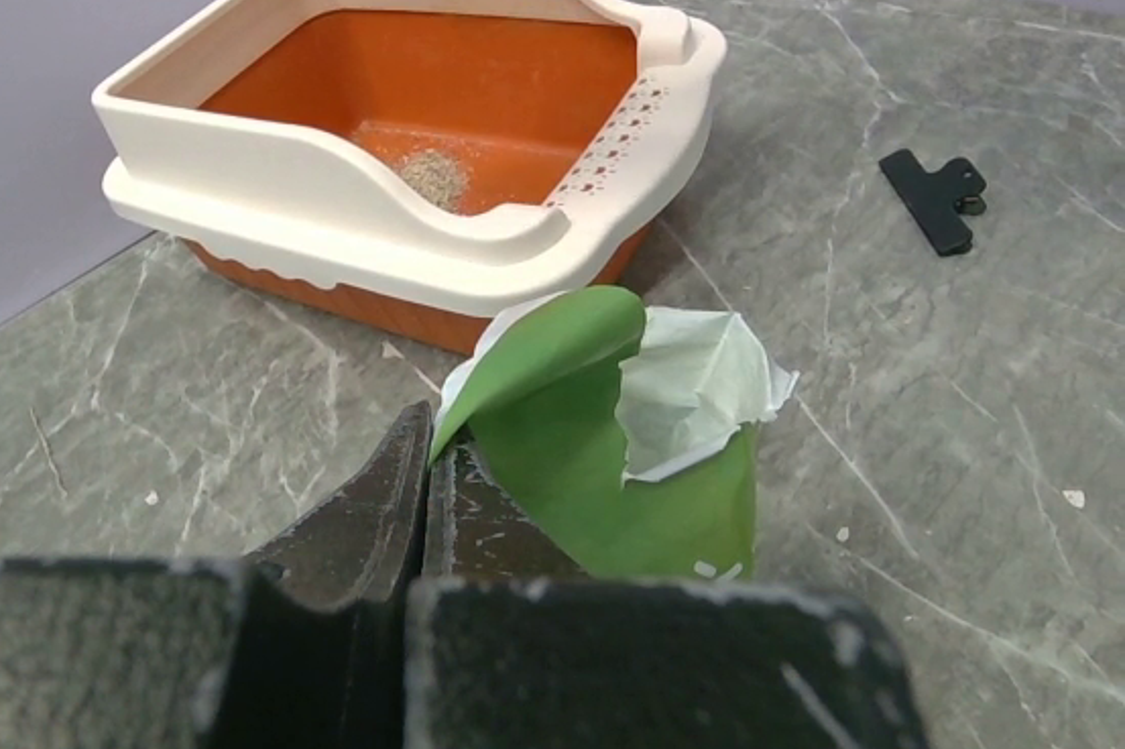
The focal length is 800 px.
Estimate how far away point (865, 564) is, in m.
0.373
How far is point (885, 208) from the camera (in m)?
0.527
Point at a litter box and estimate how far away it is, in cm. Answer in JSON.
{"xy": [263, 129], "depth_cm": 44.2}
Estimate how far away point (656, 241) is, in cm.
55.5
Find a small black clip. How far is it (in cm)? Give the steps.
Position in the image: (936, 196)
Endpoints: (911, 214), (975, 171)
Size in pixels = √((975 - 911)² + (214 - 171)²) = 77 px
Real size ≈ 4.9 cm
Distance = focal length · real size / size in pixels = 800 · 4.9 / 77 = 50.9 cm
